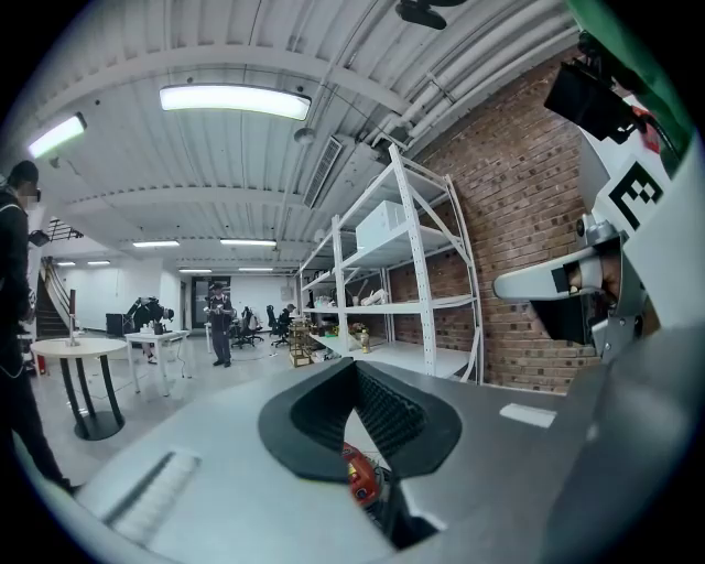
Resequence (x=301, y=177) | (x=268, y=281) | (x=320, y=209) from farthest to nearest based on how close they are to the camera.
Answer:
(x=268, y=281), (x=320, y=209), (x=301, y=177)

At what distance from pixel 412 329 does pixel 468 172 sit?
4.960ft

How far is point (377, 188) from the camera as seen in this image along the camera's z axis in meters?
1.06

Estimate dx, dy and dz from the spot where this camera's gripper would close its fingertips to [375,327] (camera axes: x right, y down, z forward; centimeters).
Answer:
(32.1, 58.4, 200.2)

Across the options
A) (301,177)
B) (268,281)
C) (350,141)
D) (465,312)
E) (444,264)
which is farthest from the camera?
(268,281)

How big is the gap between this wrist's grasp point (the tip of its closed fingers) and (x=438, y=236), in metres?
1.07

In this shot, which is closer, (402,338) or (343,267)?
(343,267)

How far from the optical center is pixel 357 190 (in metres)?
2.08

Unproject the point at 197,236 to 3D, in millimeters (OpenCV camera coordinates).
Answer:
(-3688, -1042, 3137)

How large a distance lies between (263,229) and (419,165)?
11.593 feet

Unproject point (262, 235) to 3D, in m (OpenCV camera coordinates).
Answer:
(-2.127, -1.076, 3.727)

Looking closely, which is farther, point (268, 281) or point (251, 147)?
point (268, 281)

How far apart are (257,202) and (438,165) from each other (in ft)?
7.99

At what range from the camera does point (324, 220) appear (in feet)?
11.42

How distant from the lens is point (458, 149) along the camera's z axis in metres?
1.05

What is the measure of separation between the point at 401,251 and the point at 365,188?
131.7cm

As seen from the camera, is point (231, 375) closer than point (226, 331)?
Yes

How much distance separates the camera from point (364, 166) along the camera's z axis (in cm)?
167.1

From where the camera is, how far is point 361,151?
1.45m

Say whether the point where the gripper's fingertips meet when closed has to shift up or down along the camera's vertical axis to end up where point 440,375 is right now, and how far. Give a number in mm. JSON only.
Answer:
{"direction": "down", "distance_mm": 477}

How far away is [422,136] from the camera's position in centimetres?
115.6

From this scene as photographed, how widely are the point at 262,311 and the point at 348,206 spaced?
4908 millimetres

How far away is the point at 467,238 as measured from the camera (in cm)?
102.0

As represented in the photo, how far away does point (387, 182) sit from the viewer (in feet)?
3.32

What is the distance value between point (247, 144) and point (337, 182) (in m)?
1.18

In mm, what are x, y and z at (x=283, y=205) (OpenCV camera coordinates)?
(-1020, -1139, 2346)

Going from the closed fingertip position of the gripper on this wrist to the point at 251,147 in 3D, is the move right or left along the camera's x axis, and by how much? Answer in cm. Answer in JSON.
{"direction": "left", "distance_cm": 114.8}
